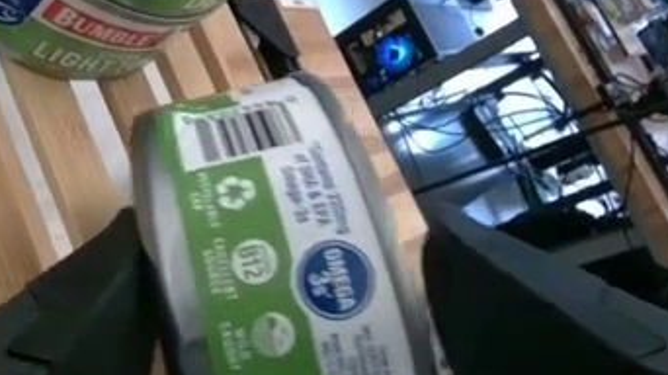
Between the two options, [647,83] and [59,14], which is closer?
[59,14]

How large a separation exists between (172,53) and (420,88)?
67.47 inches

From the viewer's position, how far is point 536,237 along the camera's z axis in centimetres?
175.8

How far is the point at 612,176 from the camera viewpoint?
1.594 meters

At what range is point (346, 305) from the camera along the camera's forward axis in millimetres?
88

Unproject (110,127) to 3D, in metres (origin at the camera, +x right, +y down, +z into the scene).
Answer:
(-0.059, -0.016, 0.161)

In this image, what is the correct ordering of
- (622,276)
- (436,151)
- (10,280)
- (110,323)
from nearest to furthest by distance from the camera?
1. (110,323)
2. (10,280)
3. (622,276)
4. (436,151)

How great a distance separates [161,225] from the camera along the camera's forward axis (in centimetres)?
8.7

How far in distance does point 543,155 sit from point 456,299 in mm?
2710

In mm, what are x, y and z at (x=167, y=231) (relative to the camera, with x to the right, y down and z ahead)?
(-23, 6, 86)

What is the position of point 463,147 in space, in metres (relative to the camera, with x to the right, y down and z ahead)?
(0.492, -0.162, 2.563)

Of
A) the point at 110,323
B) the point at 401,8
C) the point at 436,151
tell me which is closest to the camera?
the point at 110,323

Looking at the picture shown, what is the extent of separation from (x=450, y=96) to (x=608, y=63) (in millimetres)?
852

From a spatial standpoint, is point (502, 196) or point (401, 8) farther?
point (502, 196)

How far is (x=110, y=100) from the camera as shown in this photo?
0.520 feet

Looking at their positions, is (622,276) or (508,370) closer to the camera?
(508,370)

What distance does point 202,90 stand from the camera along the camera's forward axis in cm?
18.7

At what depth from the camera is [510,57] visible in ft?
7.986

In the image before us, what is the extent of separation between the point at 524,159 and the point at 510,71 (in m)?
0.368

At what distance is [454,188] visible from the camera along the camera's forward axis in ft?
7.986

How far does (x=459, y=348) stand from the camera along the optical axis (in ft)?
0.323

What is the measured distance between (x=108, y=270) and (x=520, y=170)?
2729mm

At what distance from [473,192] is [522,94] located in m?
0.410
